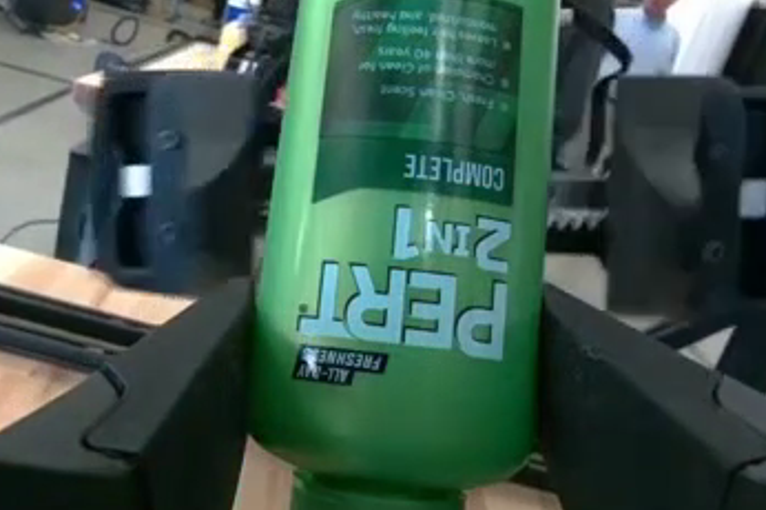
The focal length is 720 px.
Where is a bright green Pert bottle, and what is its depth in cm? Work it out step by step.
Location: (401, 260)
Opposite edges: (268, 234), (542, 250)
Size in pixels = √((542 - 268)² + (250 - 234)²) = 274 px
Actual size ≈ 3.7 cm
Depth = focal length · actual size / size in pixels = 720 · 3.7 / 274 = 9.7 cm
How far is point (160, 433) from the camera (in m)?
0.063
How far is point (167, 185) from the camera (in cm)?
19.0
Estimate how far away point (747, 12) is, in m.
4.426
